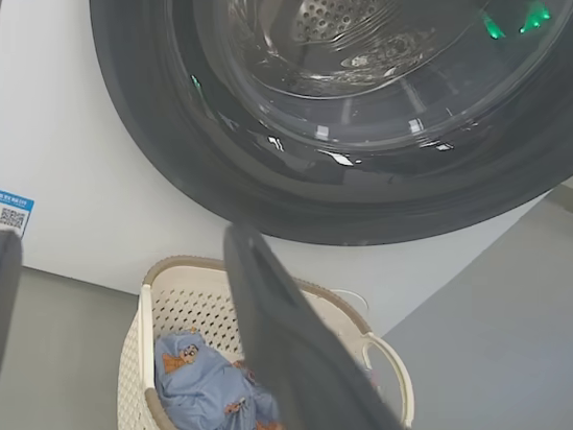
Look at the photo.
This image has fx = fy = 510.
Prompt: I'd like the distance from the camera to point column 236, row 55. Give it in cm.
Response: 45.4 cm

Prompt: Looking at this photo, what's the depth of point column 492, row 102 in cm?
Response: 52.5 cm

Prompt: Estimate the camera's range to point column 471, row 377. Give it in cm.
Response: 93.6 cm

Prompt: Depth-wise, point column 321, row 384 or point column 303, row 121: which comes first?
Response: Point column 321, row 384

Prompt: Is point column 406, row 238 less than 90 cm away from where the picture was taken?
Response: Yes

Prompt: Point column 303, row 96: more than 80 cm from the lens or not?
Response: No

